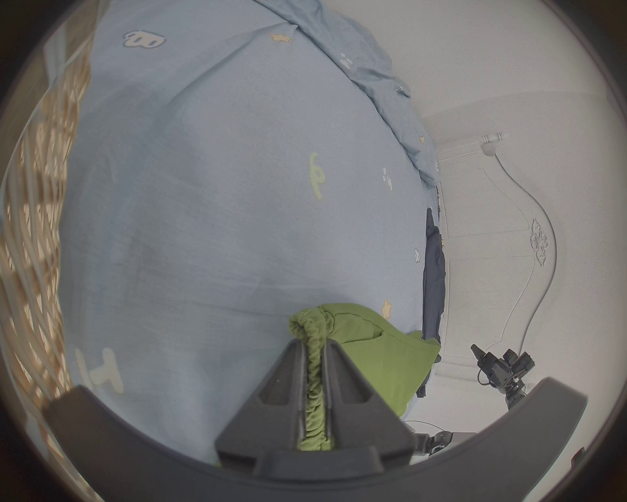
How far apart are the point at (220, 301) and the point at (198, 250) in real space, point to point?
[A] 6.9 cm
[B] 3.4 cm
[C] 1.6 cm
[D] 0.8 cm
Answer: B
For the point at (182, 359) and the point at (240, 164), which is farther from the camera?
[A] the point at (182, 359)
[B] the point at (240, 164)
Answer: B
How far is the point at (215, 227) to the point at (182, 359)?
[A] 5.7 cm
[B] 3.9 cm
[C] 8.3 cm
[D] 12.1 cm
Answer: C
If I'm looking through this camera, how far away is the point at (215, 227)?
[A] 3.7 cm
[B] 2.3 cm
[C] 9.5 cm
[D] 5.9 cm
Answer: C
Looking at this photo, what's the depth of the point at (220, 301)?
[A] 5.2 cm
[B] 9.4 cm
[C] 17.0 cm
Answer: B
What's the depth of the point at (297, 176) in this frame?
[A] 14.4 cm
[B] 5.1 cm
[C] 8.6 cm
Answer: A
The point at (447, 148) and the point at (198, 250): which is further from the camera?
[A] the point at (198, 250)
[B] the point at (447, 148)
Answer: B
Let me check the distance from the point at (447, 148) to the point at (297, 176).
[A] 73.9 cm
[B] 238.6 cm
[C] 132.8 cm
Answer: C
